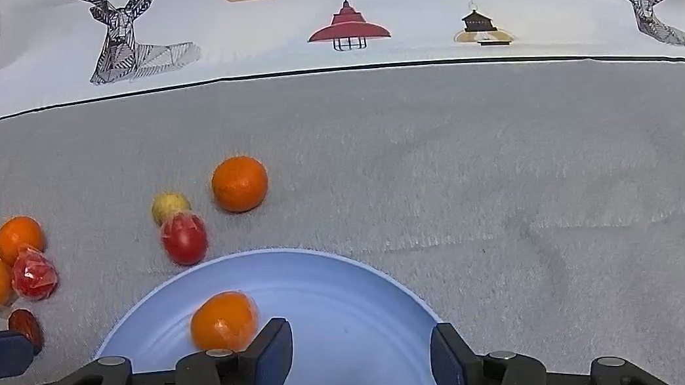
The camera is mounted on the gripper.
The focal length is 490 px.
[request] If the camera had to dodge the small round fruit at (226, 323), which way should it dodge, right or left?
[reply] right
[request] If the robot must leave behind whichever item appears nearer the top of the photo, which of the orange at (241, 181) or the small round fruit at (226, 323) does it take?
[reply] the small round fruit
